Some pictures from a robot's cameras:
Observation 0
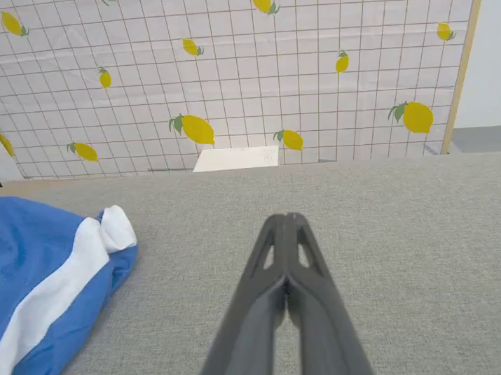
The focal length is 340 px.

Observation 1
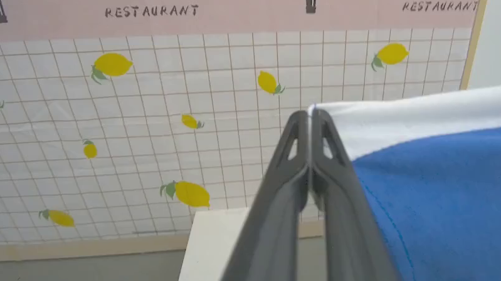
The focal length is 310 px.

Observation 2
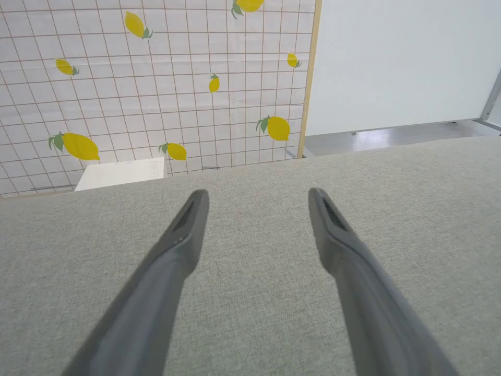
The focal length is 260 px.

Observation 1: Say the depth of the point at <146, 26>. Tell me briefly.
59 cm.
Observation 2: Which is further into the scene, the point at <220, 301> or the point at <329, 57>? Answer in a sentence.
The point at <329, 57> is deeper.
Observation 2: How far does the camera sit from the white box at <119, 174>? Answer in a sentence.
Its depth is about 70 cm.
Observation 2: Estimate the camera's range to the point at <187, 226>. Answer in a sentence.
The depth is 9 cm.
